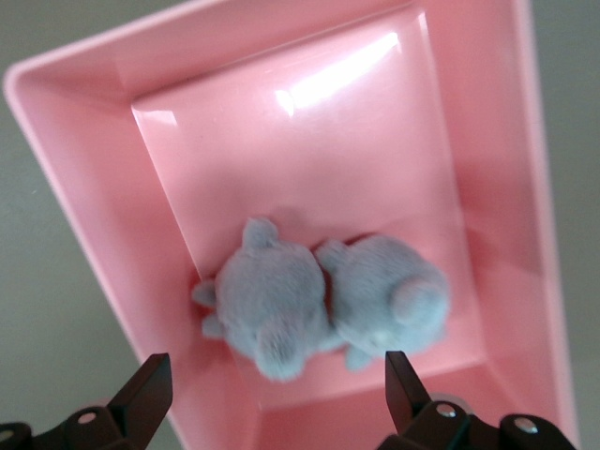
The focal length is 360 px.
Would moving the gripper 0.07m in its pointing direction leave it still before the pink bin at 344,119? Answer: yes
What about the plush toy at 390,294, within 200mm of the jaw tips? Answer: yes
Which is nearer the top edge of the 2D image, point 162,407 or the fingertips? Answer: The fingertips are nearer the top of the 2D image than point 162,407.
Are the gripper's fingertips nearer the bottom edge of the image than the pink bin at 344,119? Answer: Yes.
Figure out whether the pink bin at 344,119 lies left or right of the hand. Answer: I'd say right.
